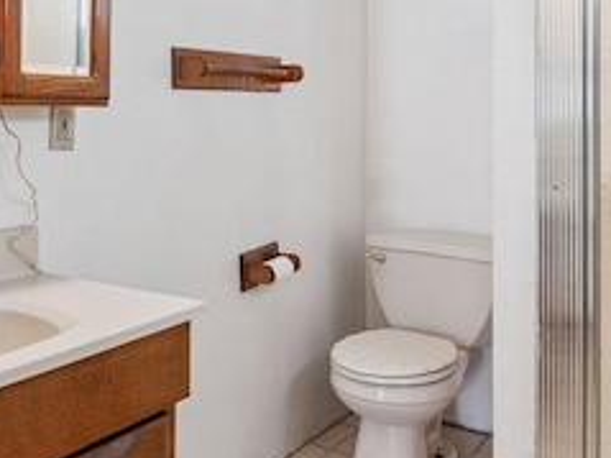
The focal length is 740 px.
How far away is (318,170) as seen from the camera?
273 cm

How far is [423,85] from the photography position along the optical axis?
290 centimetres

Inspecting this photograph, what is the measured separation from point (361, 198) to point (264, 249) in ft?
2.38

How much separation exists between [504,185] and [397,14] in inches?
49.1

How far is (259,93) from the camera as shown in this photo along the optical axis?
2.37 m

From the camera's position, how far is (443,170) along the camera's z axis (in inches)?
114

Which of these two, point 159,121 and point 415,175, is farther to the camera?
point 415,175

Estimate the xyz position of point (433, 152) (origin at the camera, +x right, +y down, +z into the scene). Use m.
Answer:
(0.50, -0.31, 2.91)

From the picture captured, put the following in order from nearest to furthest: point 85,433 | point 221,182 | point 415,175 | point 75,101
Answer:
point 85,433, point 75,101, point 221,182, point 415,175

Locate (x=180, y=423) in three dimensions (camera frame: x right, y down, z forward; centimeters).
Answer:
(-35, 52, 216)

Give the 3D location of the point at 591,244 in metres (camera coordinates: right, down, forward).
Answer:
(0.69, 0.03, 1.86)

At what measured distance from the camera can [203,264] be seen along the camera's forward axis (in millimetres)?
2206

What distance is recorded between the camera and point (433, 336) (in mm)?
2606

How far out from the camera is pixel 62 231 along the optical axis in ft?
5.78

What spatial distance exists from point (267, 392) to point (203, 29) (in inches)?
47.3

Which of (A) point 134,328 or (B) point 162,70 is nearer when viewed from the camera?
(A) point 134,328

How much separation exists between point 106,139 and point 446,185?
1.49 meters

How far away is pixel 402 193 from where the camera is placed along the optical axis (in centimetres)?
300

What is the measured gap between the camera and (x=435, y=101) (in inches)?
113

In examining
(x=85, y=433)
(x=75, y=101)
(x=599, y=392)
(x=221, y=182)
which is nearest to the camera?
(x=85, y=433)

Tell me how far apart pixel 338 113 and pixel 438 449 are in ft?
4.02

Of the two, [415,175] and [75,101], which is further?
[415,175]

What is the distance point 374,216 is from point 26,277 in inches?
66.2
